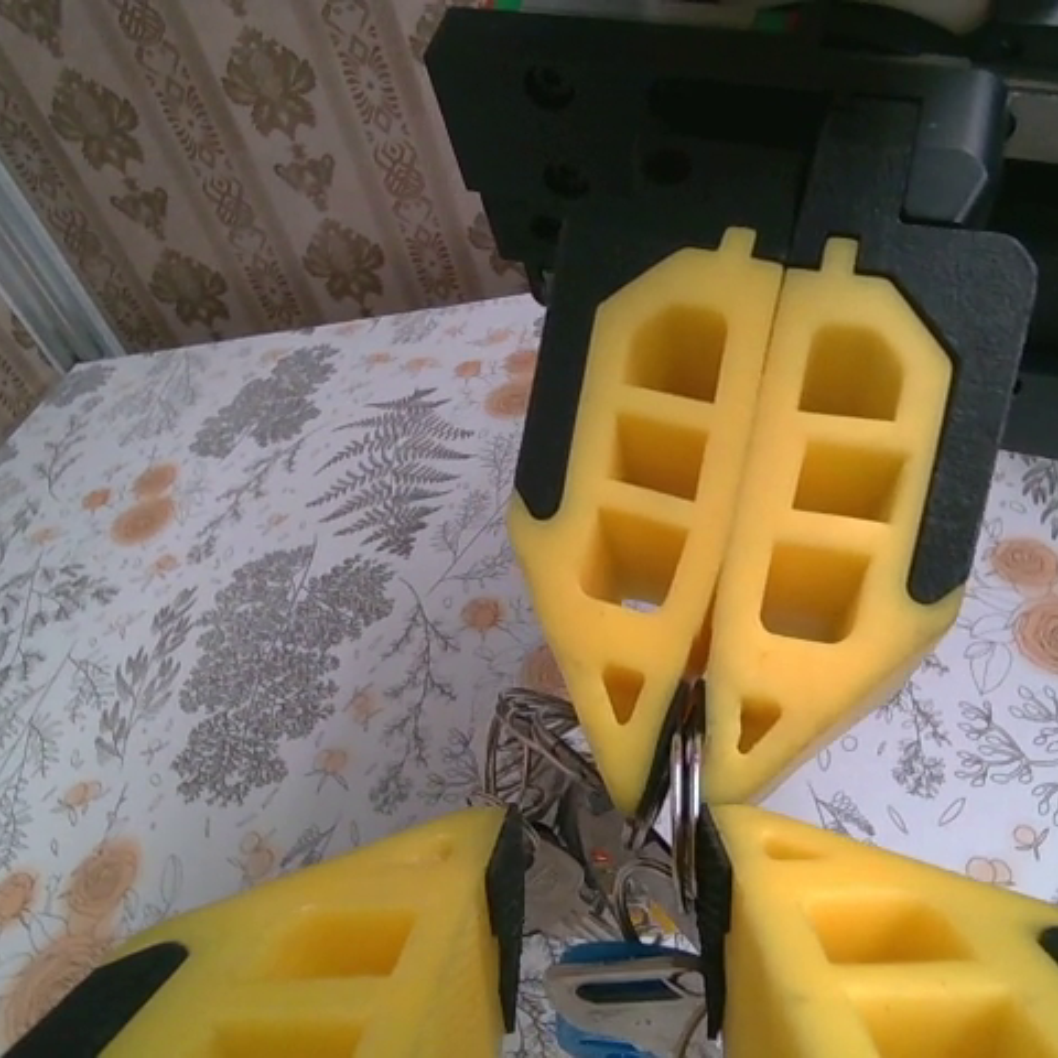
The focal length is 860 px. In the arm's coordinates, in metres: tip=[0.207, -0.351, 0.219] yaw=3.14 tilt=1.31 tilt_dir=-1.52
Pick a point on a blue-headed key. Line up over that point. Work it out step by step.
Blue-headed key: pixel (620, 995)
Going straight down, the gripper lands at: (654, 947)
Error right in the picture: about -0.007 m
Error up in the picture: about -0.001 m
Picture right, in the arm's axes = (cos(yaw), sin(yaw)) = (cos(3.14), sin(3.14)) = (-1.000, 0.002)
Picture up, in the arm's axes = (-sin(yaw), cos(yaw)) = (-0.002, -1.000)
Move = error right * picture right + error up * picture up = -0.007 * (-1.000, 0.002) + (-0.001) * (-0.002, -1.000) = (0.007, 0.001) m
Target = tip + move = (0.207, -0.351) + (0.007, 0.001) = (0.214, -0.350) m
Distance to move = sqrt(0.007^2 + 0.001^2) = 0.007 m
Already lined up (within 0.02 m)? 0.007 < 0.02, so yes
